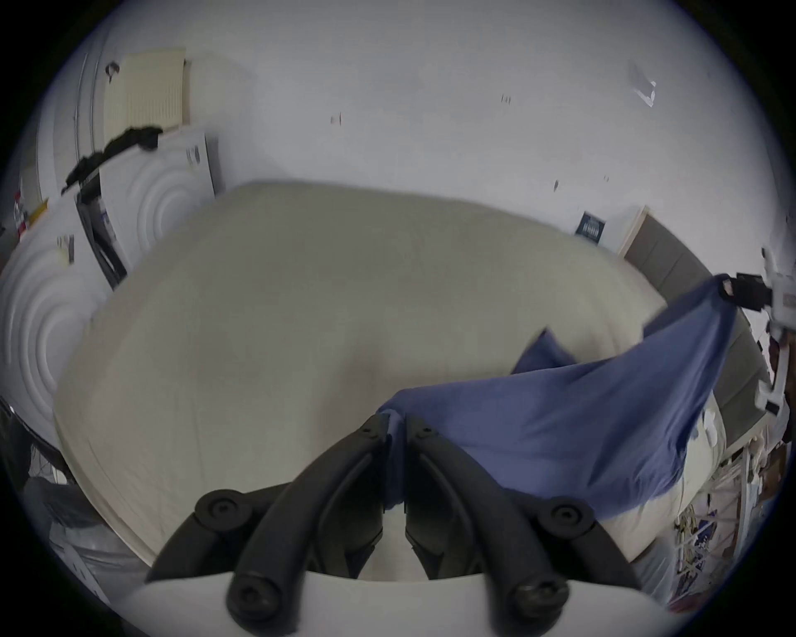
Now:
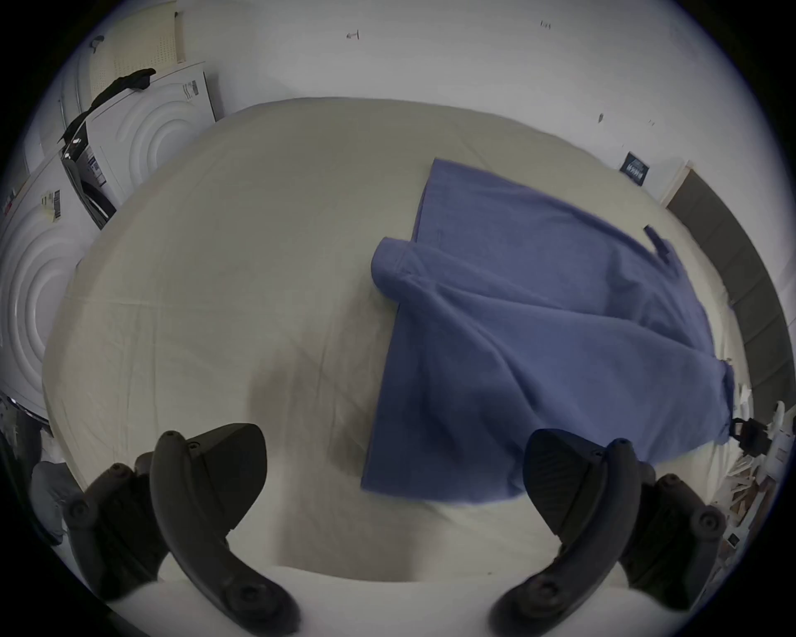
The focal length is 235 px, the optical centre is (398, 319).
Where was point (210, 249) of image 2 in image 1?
[231, 359]
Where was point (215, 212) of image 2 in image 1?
[229, 324]
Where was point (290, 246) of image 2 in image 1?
[289, 368]
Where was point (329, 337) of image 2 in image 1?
[317, 430]
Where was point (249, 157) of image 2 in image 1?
[249, 266]
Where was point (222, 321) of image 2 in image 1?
[250, 415]
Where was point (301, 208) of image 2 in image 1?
[294, 336]
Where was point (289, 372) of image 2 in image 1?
[295, 448]
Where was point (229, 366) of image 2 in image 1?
[259, 443]
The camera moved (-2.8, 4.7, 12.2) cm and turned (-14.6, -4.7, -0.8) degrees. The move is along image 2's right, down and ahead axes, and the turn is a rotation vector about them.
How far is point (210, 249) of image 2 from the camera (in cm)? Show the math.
Match in image 1: (231, 359)
Lens distortion: too large to triangulate
Depth by eye ≈ 17.1 cm
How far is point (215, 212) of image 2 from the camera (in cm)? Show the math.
Match in image 1: (229, 324)
Lens distortion: too large to triangulate
Depth by eye ≈ 19.9 cm
